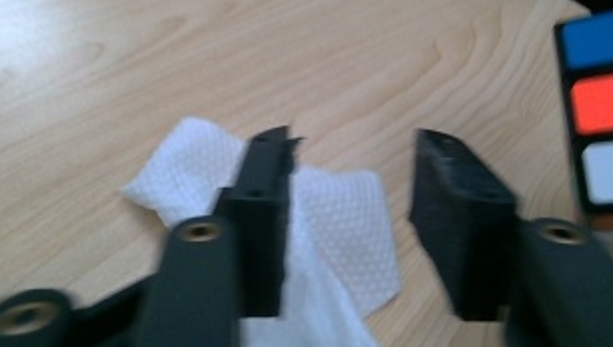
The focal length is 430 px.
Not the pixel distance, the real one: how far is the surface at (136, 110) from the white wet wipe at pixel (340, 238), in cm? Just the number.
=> 10.9
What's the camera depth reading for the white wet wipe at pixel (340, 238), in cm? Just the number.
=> 18.3
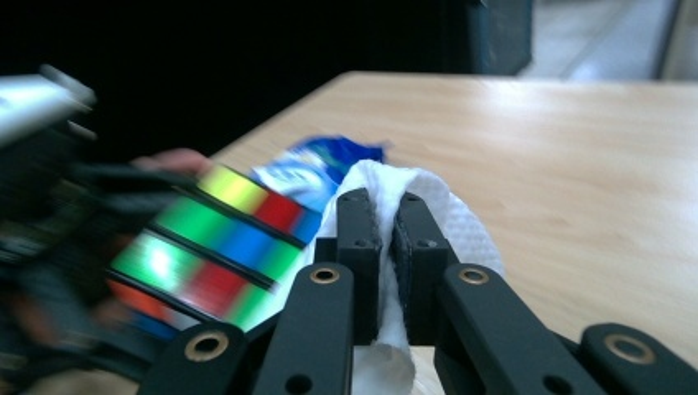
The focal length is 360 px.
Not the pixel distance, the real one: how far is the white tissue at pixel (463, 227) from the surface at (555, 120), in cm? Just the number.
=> 32.5
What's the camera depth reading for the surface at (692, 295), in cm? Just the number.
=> 20.5
